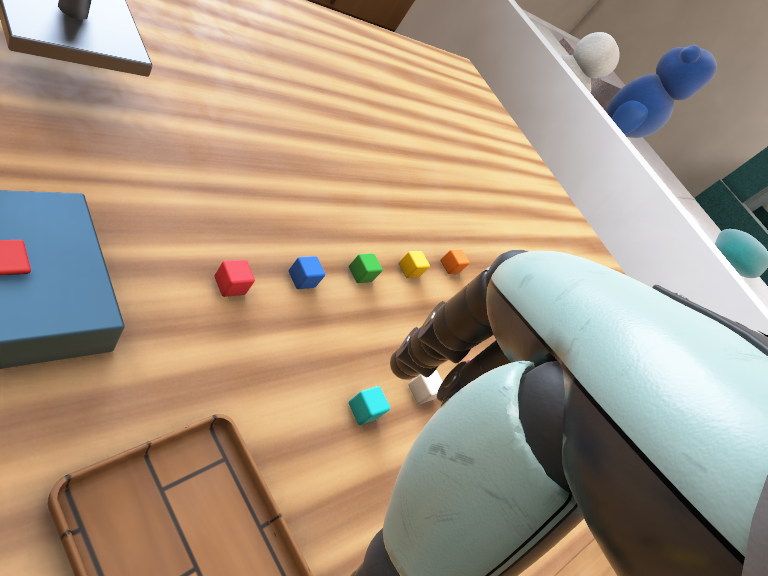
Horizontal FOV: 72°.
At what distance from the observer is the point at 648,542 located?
0.199ft

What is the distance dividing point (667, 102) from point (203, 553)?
93.11 inches

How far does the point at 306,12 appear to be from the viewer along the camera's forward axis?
2.421 feet

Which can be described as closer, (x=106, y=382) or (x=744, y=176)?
(x=106, y=382)

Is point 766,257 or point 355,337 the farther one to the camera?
point 766,257

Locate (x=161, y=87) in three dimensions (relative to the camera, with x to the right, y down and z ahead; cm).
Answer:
(-20.1, -18.1, 47.8)

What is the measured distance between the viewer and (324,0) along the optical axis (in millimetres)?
2397

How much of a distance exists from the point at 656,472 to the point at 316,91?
63.3cm

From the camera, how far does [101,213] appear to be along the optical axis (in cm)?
36.8

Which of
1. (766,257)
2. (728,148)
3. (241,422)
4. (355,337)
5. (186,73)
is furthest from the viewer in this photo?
(728,148)

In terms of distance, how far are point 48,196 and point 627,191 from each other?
1449 millimetres

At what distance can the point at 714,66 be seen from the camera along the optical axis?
78.62 inches

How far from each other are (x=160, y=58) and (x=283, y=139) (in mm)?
133

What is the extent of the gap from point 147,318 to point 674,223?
54.78 inches

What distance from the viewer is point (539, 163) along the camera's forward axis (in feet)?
3.014

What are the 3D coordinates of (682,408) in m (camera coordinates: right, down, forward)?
(0.036, 0.015, 0.064)

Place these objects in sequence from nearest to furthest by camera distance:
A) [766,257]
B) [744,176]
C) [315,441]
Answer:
[315,441] < [766,257] < [744,176]

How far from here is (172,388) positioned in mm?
325

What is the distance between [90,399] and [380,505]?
19.4cm

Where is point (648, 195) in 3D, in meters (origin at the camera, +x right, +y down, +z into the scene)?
(0.709, -0.248, 1.418)

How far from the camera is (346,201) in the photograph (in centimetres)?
53.7

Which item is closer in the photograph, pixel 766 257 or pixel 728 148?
pixel 766 257

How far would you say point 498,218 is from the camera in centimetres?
70.9
